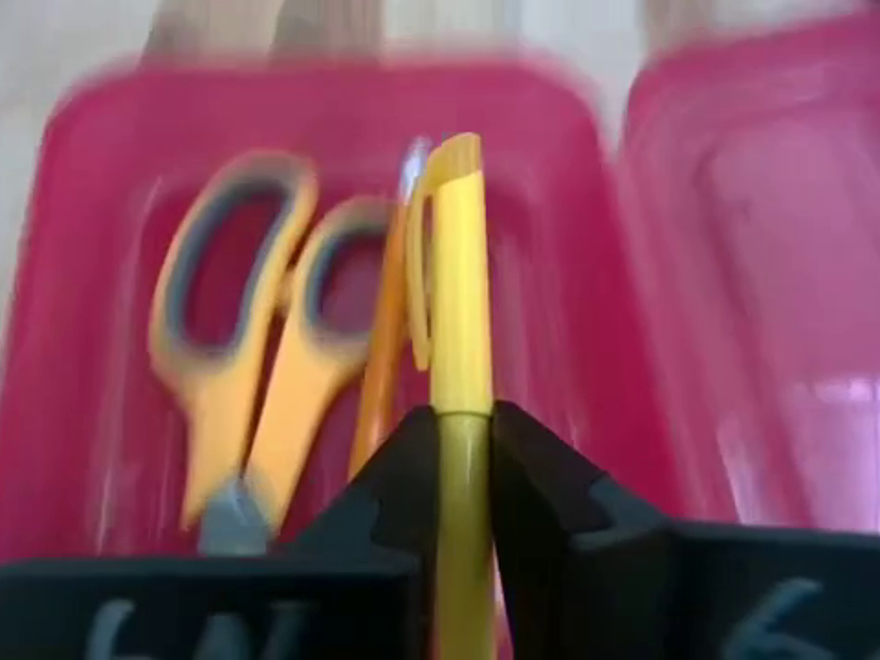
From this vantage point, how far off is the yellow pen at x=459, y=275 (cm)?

10.4 cm

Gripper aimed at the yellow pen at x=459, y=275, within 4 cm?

yes

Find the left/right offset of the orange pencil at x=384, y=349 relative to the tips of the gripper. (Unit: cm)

left: 1.0 cm

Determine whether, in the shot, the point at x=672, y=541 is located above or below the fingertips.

below

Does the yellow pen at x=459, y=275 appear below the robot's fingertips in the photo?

no

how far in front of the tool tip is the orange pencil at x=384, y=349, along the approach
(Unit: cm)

3.6 cm

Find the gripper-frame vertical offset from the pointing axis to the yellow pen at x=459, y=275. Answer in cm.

up: 2.8 cm

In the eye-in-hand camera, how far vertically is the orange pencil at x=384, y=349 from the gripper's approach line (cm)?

up: 0.2 cm

